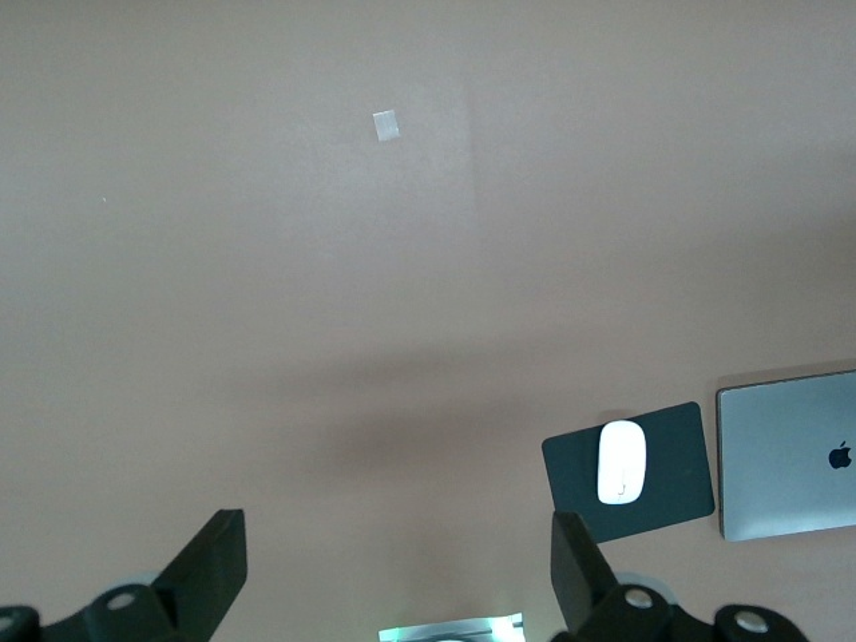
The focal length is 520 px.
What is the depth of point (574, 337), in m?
0.631
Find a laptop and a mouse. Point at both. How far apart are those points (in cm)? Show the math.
Laptop: at (785, 431), depth ≈ 65.8 cm
Mouse: at (622, 451), depth ≈ 64.6 cm
Gap across the image ≈ 21.6 cm
Depth gap = 65.8 − 64.6 = 1.2 cm
Straight-line distance = √(gap across the image² + depth gap²) = √(21.6² + 1.2²) = 21.6 cm
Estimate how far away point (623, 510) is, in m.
0.673
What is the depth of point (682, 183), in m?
0.601
